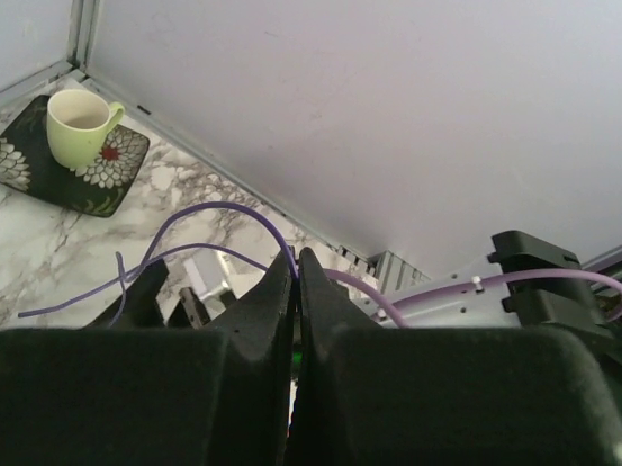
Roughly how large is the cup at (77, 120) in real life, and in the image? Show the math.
Real size ≈ 11.6 cm
Edge pixels: (54, 157), (95, 94)
Size in pixels = √((95 − 54)² + (157 − 94)²) = 75 px
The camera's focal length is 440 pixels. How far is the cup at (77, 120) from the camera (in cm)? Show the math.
Distance = focal length × real size / size in pixels = 440 × 11.6 / 75 = 68.1 cm
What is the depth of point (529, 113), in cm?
64.8
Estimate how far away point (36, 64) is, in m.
0.79
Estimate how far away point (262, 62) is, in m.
0.75
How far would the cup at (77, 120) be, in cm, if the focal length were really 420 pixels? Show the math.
Distance = focal length × real size / size in pixels = 420 × 11.6 / 75 = 65.0 cm
